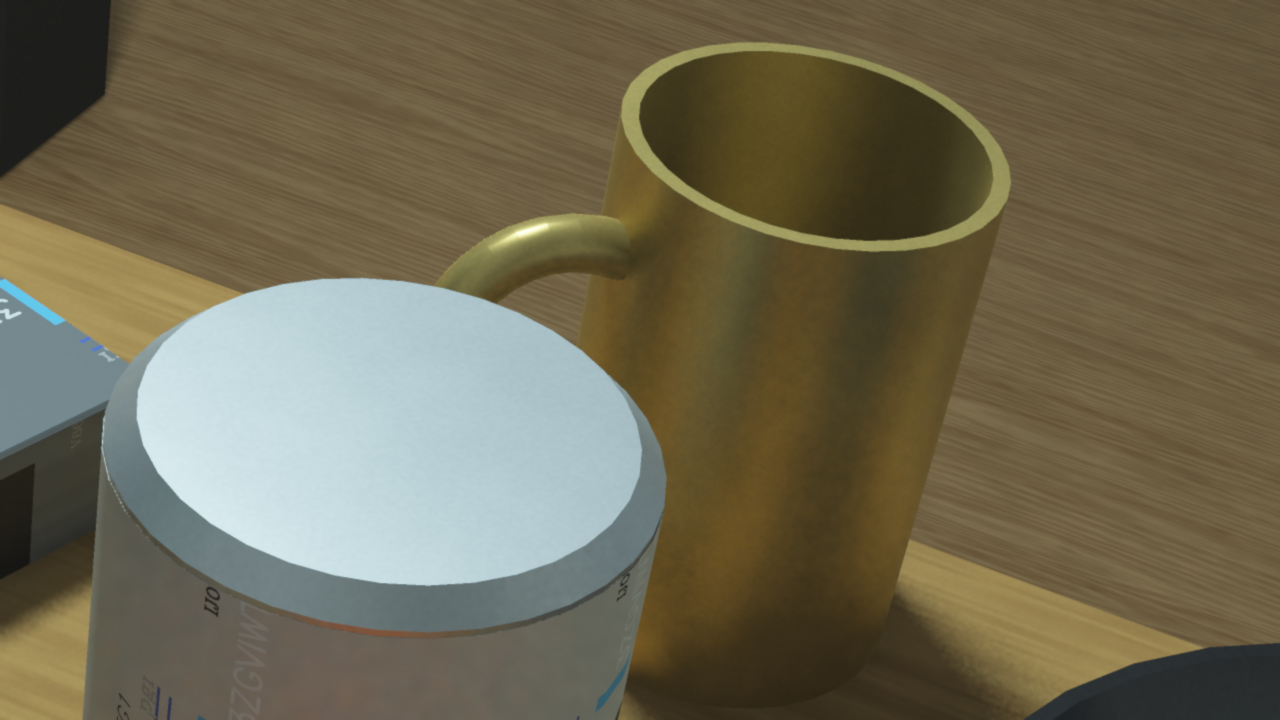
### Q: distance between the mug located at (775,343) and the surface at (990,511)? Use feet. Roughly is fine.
5

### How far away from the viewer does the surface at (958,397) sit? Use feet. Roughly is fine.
7

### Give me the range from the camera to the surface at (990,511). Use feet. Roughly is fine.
6

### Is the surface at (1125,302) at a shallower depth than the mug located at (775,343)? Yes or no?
no

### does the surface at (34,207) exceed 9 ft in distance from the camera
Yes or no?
no

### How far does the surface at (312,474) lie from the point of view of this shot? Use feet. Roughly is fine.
1

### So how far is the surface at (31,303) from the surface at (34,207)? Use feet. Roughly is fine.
5

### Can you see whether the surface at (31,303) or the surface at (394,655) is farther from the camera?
surface at (31,303)

